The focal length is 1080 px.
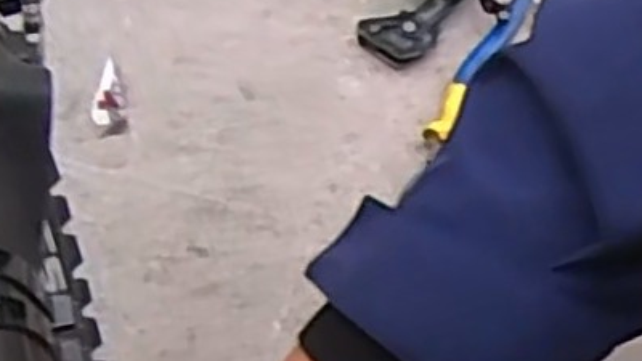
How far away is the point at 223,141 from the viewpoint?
65.9 cm

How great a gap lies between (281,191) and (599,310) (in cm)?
33.4

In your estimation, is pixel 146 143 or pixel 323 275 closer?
pixel 323 275

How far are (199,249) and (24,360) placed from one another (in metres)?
0.40

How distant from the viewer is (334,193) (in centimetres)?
63.7

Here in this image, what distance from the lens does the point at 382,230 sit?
0.35 m

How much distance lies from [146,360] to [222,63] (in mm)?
200

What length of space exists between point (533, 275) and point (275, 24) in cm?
41.2

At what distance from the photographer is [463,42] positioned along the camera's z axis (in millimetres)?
681

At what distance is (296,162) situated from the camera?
2.133 feet

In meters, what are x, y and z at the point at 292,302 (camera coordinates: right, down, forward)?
(-0.016, 0.069, 0.610)

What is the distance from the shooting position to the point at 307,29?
0.69m

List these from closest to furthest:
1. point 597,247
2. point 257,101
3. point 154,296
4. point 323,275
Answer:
point 597,247, point 323,275, point 154,296, point 257,101

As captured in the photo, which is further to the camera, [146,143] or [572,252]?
[146,143]

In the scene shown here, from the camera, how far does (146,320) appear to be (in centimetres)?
60.1

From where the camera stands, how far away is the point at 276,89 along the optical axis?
677 mm

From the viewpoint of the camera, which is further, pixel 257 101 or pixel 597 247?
pixel 257 101

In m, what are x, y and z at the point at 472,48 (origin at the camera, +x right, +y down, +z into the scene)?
(0.095, -0.082, 0.674)

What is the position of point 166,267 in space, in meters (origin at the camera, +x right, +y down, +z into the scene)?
(-0.088, 0.049, 0.615)

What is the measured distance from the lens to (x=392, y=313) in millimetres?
330

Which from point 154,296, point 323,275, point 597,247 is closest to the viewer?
point 597,247

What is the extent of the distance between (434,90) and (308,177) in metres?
0.10

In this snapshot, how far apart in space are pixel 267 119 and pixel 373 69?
74 mm
